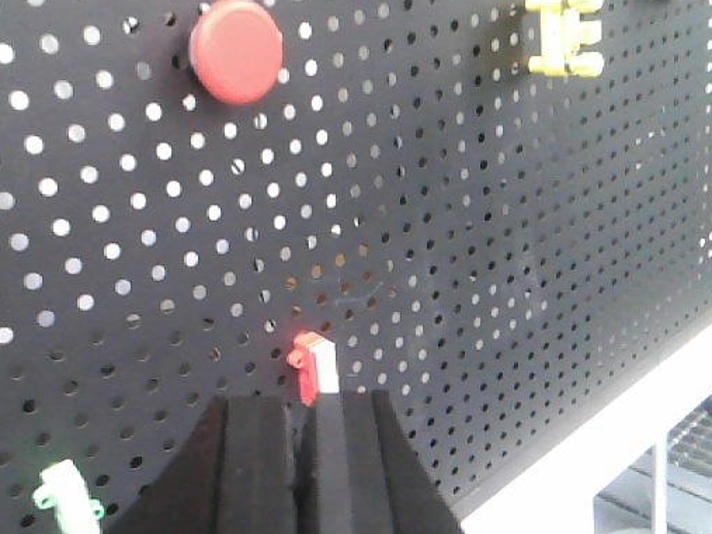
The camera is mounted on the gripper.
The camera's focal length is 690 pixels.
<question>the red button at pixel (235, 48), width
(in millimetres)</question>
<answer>37 mm</answer>
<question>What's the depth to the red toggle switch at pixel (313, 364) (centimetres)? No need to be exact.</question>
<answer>33 cm</answer>
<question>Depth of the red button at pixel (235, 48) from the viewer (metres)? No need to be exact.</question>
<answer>0.26 m</answer>
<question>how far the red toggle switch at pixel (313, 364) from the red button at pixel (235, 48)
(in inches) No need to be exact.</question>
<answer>6 in</answer>
